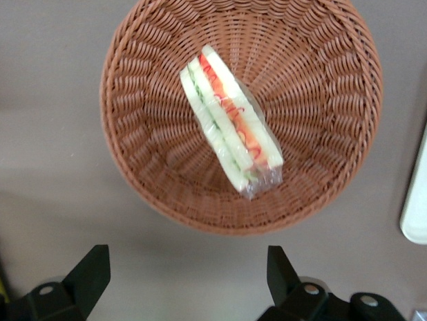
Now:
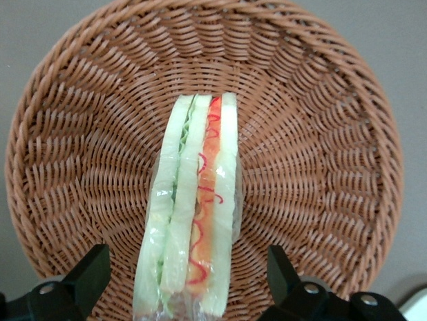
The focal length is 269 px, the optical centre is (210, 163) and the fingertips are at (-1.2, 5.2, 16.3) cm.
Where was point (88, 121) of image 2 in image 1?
[141, 96]
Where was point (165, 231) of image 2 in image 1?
[225, 145]
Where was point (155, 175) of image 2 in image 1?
[200, 123]
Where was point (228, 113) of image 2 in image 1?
[213, 59]
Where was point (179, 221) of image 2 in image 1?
[228, 135]
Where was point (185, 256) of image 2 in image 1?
[242, 148]
